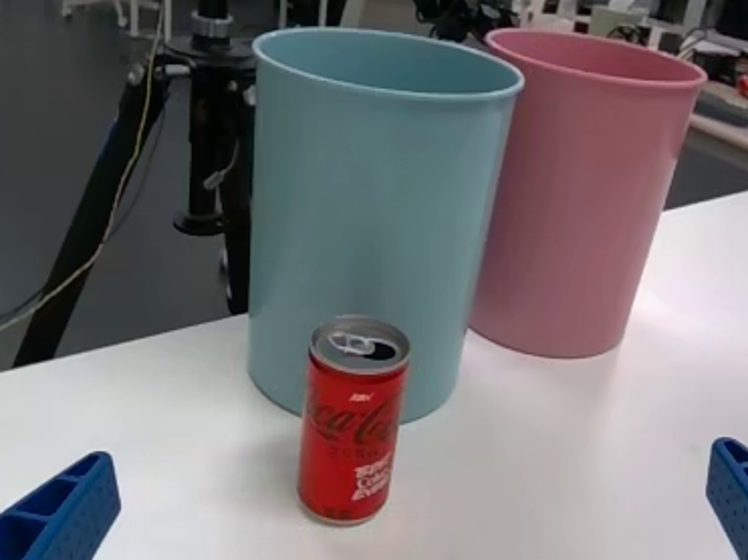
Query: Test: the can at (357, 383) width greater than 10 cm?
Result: No
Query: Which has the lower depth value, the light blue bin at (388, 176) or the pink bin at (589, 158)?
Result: The light blue bin
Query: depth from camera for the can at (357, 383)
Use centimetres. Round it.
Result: About 39 cm
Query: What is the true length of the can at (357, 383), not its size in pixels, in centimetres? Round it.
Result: About 11 cm
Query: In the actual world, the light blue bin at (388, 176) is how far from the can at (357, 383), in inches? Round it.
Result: About 4 in
